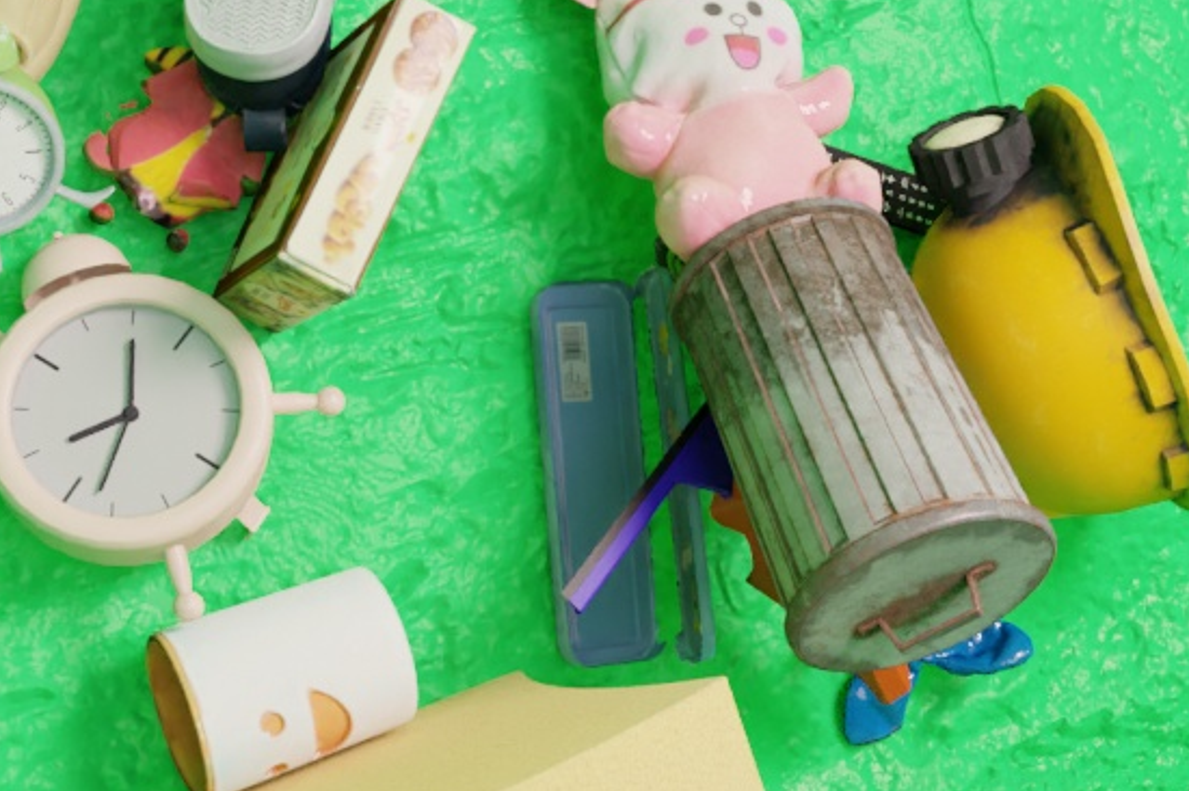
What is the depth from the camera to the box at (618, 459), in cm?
104.0
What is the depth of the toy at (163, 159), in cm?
97.9
